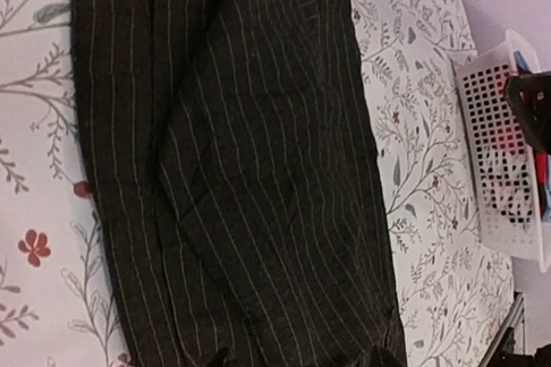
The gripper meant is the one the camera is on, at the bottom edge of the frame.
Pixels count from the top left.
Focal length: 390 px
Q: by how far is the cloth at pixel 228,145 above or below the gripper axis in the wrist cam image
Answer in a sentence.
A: It's 0.8 cm up.
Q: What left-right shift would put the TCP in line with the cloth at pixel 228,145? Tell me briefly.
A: Approximately 4.3 cm left.
